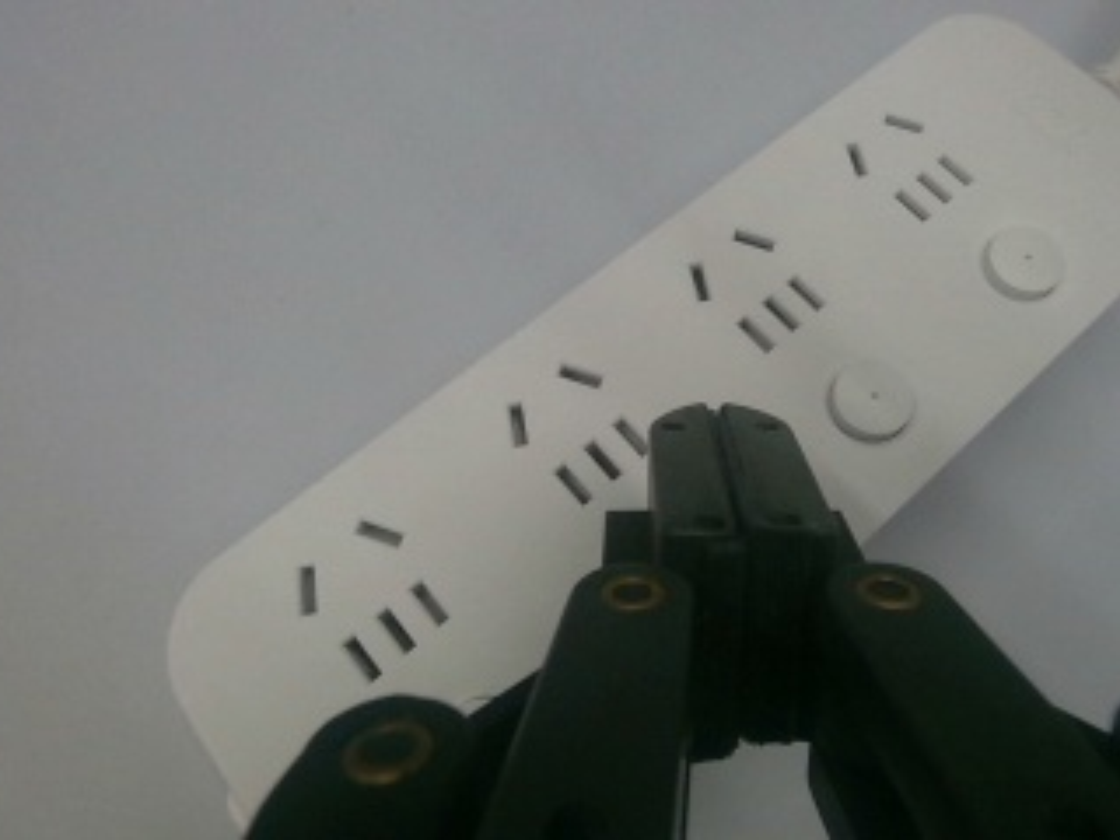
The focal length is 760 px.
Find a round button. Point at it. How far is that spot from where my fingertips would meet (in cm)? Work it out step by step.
Where the fingertips would meet: pixel (692, 464), depth: about 11.2 cm
Round button: pixel (873, 400), depth: about 12.9 cm
Ahead = object depth - fingertip depth = 12.9 - 11.2 = 1.7 cm
Right of the fingertips: about 3.2 cm
Down from the fingertips: about -1.0 cm
Straight-line distance = sqrt(ahead^2 + right^2 + down^2) = sqrt(1.7^2 + 3.2^2 + (-1.0)^2) = 3.8 cm
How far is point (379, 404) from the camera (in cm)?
16.1
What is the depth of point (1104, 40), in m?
0.20
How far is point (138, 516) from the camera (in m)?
0.15
